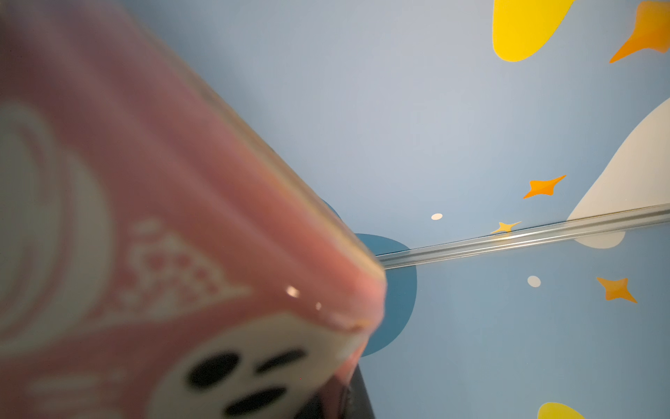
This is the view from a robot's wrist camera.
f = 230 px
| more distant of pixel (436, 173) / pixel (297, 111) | Pixel (436, 173). |
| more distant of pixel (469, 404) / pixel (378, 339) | Pixel (378, 339). |
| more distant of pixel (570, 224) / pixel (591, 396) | Pixel (570, 224). |
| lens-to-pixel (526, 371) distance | 50.3 centimetres. |
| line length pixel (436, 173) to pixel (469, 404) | 48.0 centimetres. |
